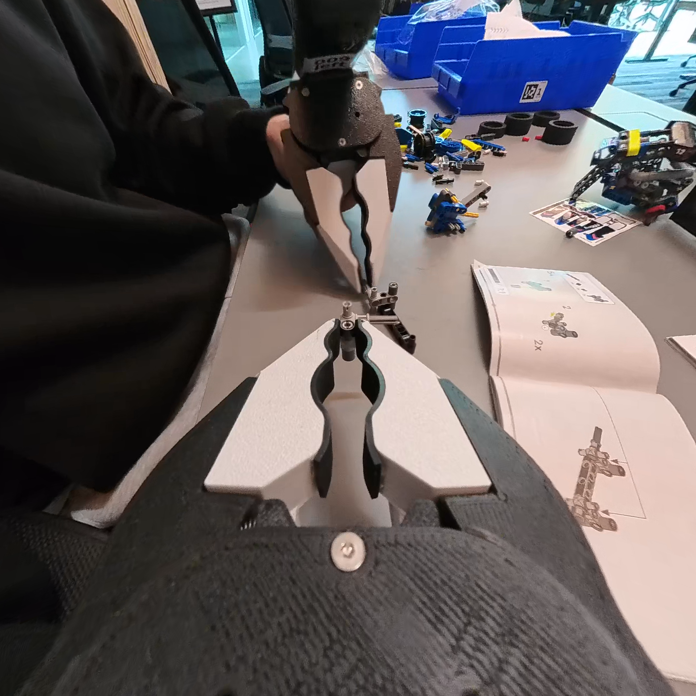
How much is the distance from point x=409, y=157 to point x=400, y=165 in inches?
9.9 in.
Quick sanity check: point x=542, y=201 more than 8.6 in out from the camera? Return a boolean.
True
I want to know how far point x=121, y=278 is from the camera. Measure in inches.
9.1 in.
